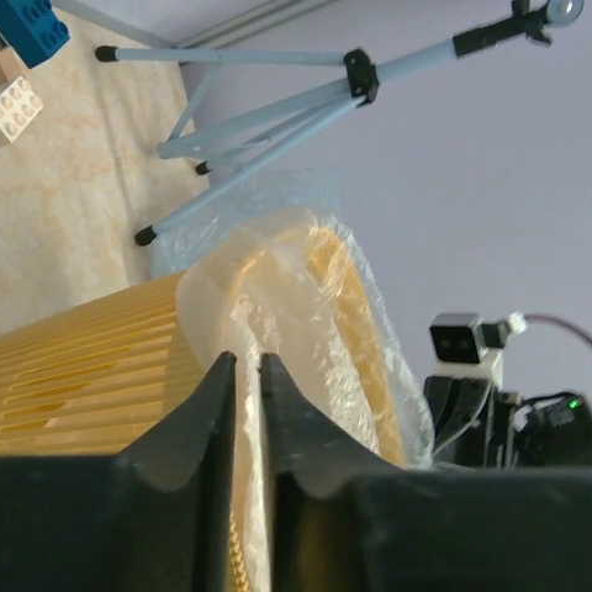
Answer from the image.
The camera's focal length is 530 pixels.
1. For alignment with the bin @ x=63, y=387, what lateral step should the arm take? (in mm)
76 left
